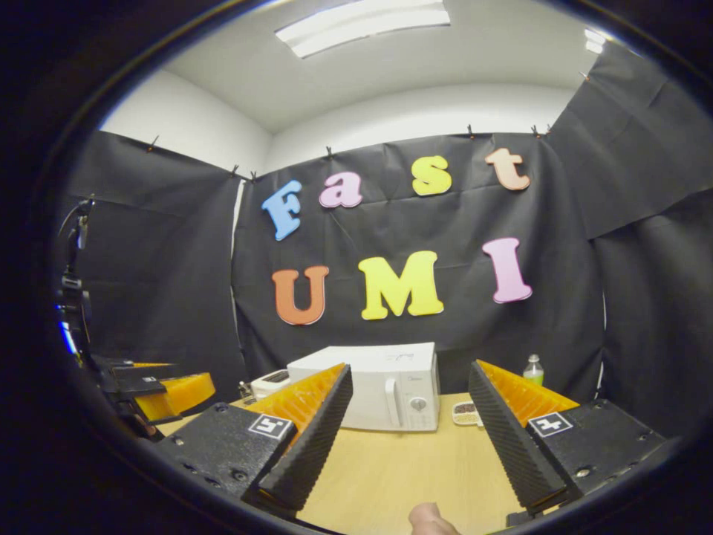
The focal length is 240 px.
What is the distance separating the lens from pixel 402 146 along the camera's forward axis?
1157mm

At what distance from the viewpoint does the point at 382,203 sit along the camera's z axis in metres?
1.128

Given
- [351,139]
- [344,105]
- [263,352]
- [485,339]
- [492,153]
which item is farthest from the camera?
[344,105]

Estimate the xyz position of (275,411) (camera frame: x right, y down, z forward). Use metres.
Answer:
(-0.043, 0.076, 0.091)

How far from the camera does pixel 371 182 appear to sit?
117.3 centimetres

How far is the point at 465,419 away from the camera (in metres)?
0.518

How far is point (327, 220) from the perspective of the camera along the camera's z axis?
118.9cm

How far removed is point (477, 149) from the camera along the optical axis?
1.016 metres

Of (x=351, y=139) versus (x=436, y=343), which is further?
(x=351, y=139)

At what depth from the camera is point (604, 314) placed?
588 millimetres

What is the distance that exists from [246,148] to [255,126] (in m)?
0.386

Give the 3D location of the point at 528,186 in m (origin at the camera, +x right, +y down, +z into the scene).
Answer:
(0.794, -0.453, 0.863)

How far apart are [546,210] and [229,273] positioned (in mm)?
1622

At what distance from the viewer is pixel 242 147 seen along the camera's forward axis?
1.780 metres

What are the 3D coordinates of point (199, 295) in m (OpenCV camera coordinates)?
(-0.805, 0.148, 1.014)

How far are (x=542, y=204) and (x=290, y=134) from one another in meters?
2.232

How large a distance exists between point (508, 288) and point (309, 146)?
1904mm

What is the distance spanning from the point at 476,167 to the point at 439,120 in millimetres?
721

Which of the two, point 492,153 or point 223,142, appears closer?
point 492,153

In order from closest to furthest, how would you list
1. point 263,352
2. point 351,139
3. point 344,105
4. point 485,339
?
point 485,339 → point 263,352 → point 351,139 → point 344,105

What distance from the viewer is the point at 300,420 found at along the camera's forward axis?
0.086m

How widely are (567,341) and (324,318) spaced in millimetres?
1099
